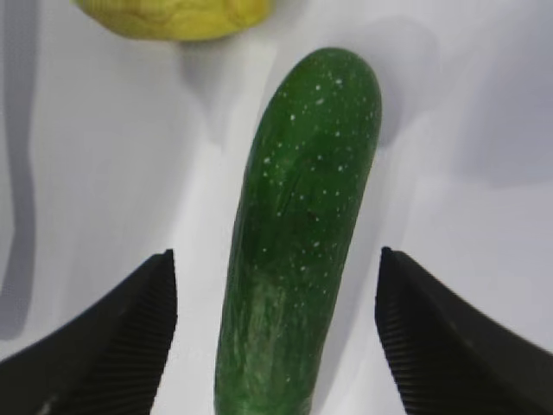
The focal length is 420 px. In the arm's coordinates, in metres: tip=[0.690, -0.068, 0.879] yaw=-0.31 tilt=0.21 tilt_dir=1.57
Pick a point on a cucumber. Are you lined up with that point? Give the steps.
Cucumber: pixel (302, 234)
Where the gripper would land: (277, 250)
Offset right in the picture ~ 0.009 m
Offset up in the picture ~ 0.006 m
Picture right, in the arm's axes = (cos(yaw), sin(yaw)) = (cos(-0.31), sin(-0.31)) = (0.952, -0.305)
Picture up, in the arm's axes = (-sin(yaw), cos(yaw)) = (0.305, 0.952)
Move = offset right * picture right + offset up * picture up = 0.009 * (0.952, -0.305) + 0.006 * (0.305, 0.952) = (0.010, 0.003) m
Goal = tip + move = (0.690, -0.068) + (0.010, 0.003) = (0.700, -0.065) m
Distance to move = sqrt(0.010**2 + 0.003**2) = 0.010 m
Lined up (within 0.02 m)? 0.010 < 0.02, so yes
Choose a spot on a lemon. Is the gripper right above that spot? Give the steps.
Lemon: pixel (174, 17)
Where the gripper would land: (277, 250)
Offset right in the picture ~ -0.032 m
Offset up in the picture ~ 0.075 m
Picture right, in the arm's axes = (cos(yaw), sin(yaw)) = (cos(-0.31), sin(-0.31)) = (0.952, -0.305)
Picture up, in the arm's axes = (-sin(yaw), cos(yaw)) = (0.305, 0.952)
Move = offset right * picture right + offset up * picture up = -0.032 * (0.952, -0.305) + 0.075 * (0.305, 0.952) = (-0.008, 0.081) m
Goal = tip + move = (0.690, -0.068) + (-0.008, 0.081) = (0.682, 0.013) m
Distance to move = sqrt((-0.008)**2 + 0.081**2) = 0.081 m
Lined up (within 0.02 m)? 0.081 >= 0.02, so no
